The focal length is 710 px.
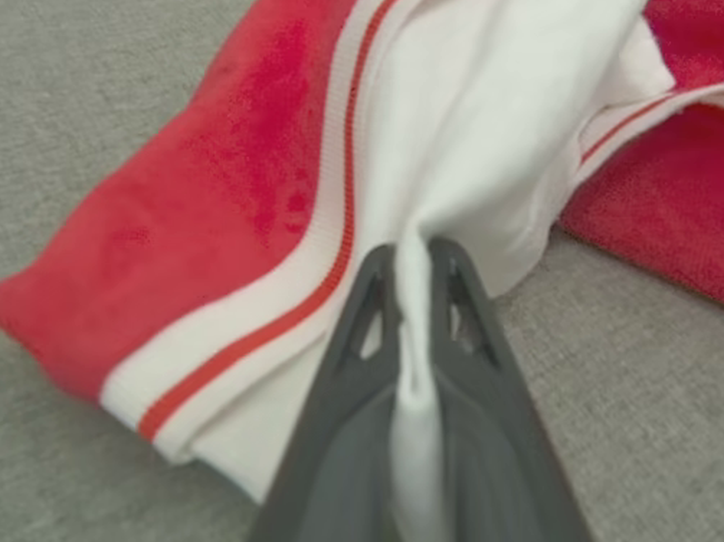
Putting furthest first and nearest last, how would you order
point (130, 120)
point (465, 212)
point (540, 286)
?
point (130, 120)
point (540, 286)
point (465, 212)

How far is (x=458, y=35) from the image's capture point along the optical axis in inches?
5.12

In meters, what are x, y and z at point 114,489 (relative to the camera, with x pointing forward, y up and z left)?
(0.120, -0.036, 0.041)

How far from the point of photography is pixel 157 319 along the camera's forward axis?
0.117 m

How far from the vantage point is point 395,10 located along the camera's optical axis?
13.1 cm

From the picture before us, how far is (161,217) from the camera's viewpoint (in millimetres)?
137

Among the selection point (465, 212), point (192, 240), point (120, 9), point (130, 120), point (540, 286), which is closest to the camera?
point (465, 212)

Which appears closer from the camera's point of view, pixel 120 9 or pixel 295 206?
pixel 295 206

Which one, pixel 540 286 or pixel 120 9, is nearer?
pixel 540 286

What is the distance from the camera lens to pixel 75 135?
183 mm

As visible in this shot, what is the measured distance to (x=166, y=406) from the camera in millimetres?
107

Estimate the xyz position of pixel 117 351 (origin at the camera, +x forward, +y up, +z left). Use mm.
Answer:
(112, -13, 38)

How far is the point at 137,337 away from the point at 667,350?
0.347 feet

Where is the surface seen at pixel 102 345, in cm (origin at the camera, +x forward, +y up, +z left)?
(11.3, -1.2, 4.0)

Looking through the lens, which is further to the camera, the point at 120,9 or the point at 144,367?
the point at 120,9

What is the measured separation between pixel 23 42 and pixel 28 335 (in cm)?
13.8

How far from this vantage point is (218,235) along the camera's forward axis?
0.452ft

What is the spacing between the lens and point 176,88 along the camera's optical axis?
19.9 centimetres

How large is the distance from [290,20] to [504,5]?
59mm

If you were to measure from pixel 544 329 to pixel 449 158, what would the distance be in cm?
5.2

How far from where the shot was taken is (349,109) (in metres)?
0.134

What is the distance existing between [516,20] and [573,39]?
0.012 m

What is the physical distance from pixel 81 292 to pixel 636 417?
0.105 m
